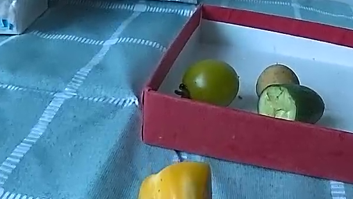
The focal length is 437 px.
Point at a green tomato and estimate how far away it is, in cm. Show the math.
Pixel: (211, 81)
Edges: (184, 74), (238, 88)
Apparent span = √((238 − 184)² + (88 − 74)²) = 56 px
Physical span ≈ 3.6 cm
Depth = focal length × physical span / apparent span = 437 × 3.6 / 56 = 28.1 cm
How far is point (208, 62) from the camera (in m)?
0.28
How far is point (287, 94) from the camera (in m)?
0.25
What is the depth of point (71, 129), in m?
0.26
